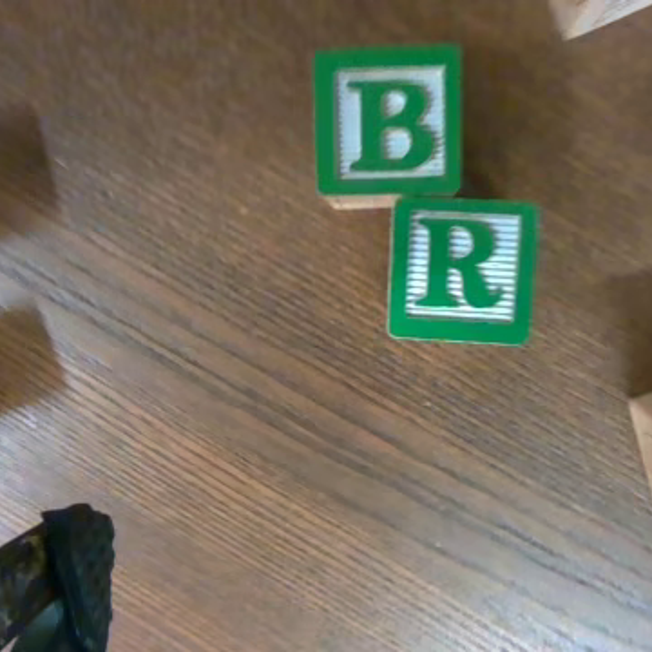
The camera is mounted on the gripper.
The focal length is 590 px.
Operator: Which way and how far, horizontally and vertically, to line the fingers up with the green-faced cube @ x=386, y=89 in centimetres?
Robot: right 0.3 centimetres and up 6.3 centimetres
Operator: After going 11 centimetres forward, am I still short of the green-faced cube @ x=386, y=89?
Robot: no
